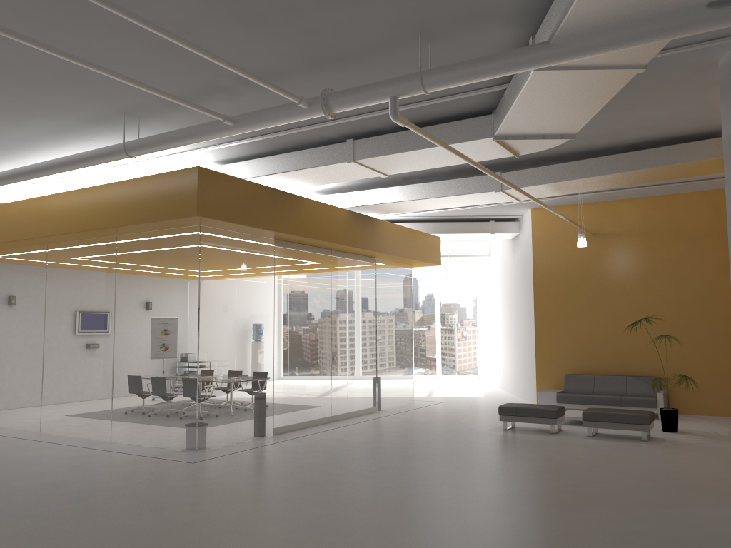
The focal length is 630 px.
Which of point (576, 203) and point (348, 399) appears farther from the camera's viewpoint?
point (576, 203)

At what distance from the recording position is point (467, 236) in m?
16.2

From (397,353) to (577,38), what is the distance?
32.5 ft

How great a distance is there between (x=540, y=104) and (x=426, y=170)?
442 cm

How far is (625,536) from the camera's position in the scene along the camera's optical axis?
5.28 m

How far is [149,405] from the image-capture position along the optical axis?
9.58 meters

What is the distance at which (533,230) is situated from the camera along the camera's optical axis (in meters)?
14.6

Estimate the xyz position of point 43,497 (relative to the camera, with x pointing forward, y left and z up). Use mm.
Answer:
(6631, 3376, -2344)

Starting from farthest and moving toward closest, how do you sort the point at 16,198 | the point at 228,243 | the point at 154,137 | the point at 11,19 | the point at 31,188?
the point at 16,198, the point at 31,188, the point at 228,243, the point at 154,137, the point at 11,19

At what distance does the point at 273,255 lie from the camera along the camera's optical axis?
10.7 m

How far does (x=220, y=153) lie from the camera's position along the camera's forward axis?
989 centimetres

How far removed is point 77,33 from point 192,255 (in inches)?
156

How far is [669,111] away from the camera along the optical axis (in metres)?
8.13

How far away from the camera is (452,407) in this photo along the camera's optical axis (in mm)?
14177

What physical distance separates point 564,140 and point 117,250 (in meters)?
7.01

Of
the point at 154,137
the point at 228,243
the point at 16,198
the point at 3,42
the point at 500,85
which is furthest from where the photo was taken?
the point at 16,198

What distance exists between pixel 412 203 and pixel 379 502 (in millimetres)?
6394

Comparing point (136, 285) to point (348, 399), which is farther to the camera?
point (348, 399)

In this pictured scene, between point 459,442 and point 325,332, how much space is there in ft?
11.3

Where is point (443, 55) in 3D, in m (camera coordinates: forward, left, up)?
(6.42, -0.79, 2.22)

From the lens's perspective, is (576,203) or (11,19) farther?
(576,203)

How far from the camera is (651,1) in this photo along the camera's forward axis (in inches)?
182

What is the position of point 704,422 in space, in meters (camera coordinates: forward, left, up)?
(11.67, -6.26, -2.73)
